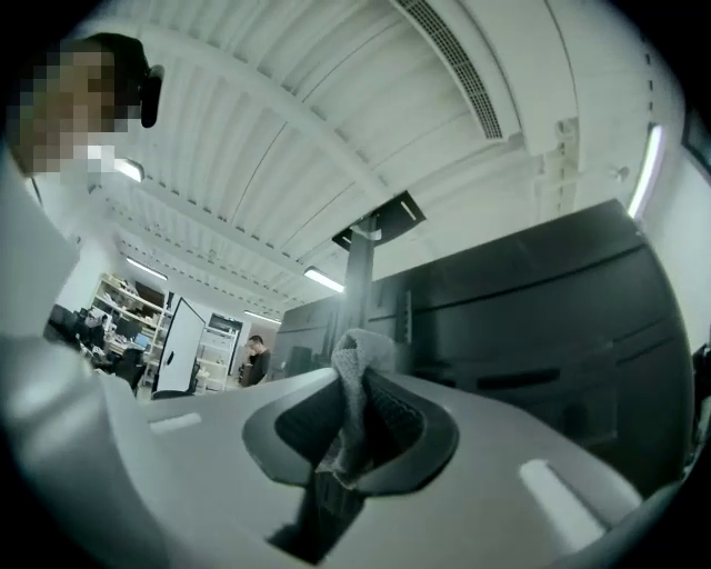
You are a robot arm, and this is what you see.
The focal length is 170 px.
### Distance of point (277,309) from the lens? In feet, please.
Roughly 15.1 ft from the viewpoint.

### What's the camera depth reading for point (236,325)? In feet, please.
Approximately 13.8 ft.

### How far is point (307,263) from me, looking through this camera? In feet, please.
Approximately 8.5 ft.

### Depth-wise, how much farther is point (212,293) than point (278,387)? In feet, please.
I'd say 12.1 ft.

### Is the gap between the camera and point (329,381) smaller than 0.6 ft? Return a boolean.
True

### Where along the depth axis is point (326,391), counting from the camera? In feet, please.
I'd estimate 0.3 ft.

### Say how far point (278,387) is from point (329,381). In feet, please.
It's about 0.1 ft.

